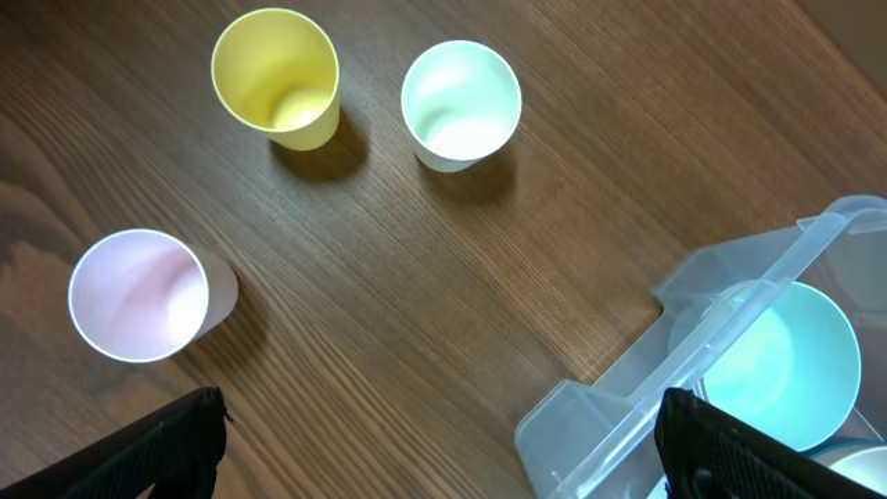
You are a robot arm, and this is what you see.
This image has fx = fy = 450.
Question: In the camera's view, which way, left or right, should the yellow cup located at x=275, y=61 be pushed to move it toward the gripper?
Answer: right

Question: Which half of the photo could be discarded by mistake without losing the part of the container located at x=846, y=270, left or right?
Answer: left

